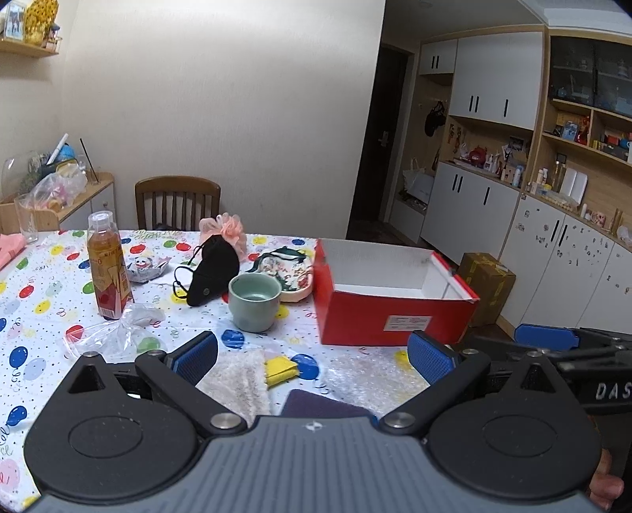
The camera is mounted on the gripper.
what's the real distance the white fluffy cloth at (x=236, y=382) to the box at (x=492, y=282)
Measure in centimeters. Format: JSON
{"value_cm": 185.0}
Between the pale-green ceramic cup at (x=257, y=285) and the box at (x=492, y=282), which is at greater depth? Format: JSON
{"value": "box"}
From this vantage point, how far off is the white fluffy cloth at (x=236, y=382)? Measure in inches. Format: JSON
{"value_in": 14.8}
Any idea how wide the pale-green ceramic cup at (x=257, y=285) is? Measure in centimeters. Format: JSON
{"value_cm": 8.3}
